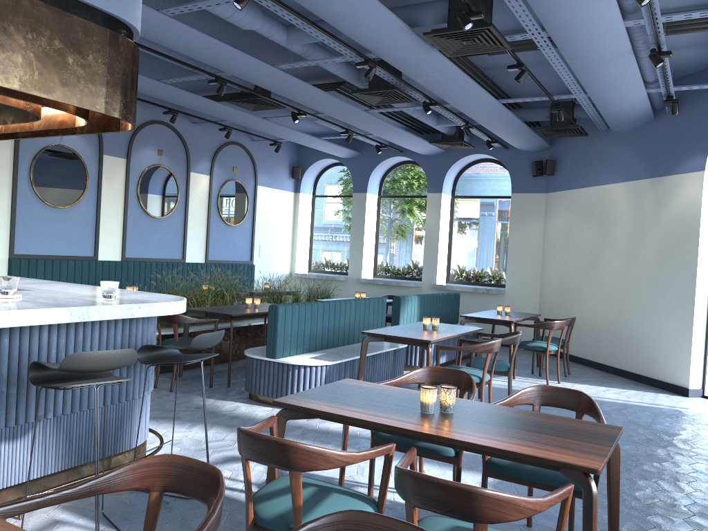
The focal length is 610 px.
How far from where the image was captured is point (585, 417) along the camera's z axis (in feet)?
19.6

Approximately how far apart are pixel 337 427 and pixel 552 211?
6526 millimetres

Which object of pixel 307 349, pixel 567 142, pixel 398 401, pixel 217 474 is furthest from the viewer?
pixel 567 142

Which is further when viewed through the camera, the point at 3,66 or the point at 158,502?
the point at 3,66

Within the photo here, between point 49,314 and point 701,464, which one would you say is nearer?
point 49,314

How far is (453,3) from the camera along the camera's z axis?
208 inches

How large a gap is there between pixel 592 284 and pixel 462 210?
3.25 meters

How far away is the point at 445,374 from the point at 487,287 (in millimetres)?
7289

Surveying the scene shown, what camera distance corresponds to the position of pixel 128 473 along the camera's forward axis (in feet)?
6.28

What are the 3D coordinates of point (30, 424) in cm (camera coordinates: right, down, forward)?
(-172, 85, 326)

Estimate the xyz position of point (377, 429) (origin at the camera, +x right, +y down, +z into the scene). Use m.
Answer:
(0.10, 0.74, 2.76)

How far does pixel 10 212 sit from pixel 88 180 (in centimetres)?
120

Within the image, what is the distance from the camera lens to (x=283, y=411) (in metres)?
2.87

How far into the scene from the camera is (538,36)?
5.44 metres

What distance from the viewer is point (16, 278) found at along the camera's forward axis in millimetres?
3447

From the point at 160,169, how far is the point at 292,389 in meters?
5.56

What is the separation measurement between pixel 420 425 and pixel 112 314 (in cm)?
185

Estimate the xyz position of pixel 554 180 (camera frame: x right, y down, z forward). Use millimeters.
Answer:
(3331, -1421, 10204)

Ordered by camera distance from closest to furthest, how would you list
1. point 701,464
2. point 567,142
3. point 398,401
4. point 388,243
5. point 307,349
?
point 398,401 < point 701,464 < point 307,349 < point 567,142 < point 388,243

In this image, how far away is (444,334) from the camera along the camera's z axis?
19.0 ft

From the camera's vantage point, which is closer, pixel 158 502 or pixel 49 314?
pixel 158 502

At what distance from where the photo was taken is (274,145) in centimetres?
1139

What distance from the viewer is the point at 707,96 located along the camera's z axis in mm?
7227
